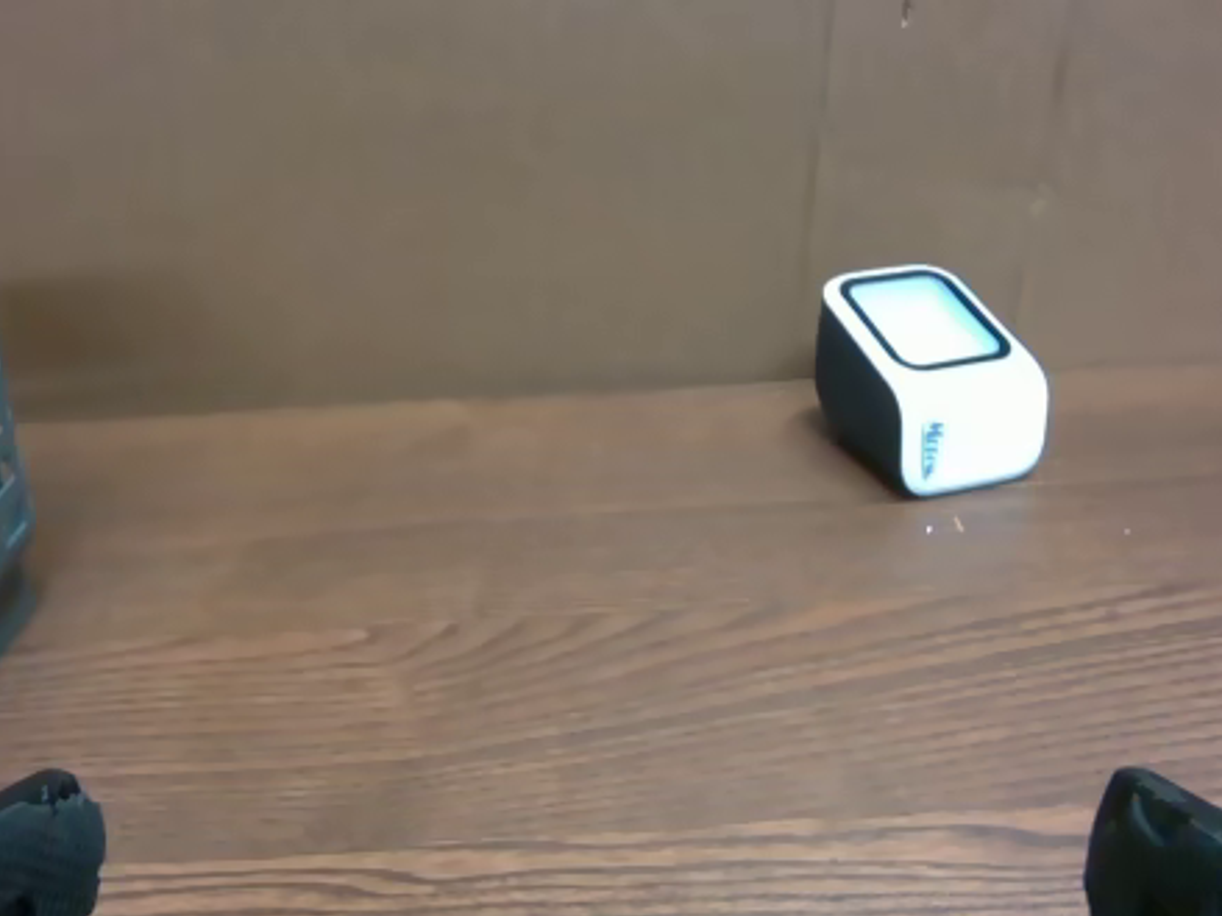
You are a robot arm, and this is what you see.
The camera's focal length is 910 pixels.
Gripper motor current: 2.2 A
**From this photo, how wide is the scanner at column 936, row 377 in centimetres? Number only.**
11.7

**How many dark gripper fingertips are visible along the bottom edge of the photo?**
Two fingertips

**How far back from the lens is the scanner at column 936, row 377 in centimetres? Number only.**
46.3

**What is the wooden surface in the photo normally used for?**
It is normally used for putting things on or working at.

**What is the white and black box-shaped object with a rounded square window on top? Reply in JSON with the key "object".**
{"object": "barcode scanner"}

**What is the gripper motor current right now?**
2.2 A

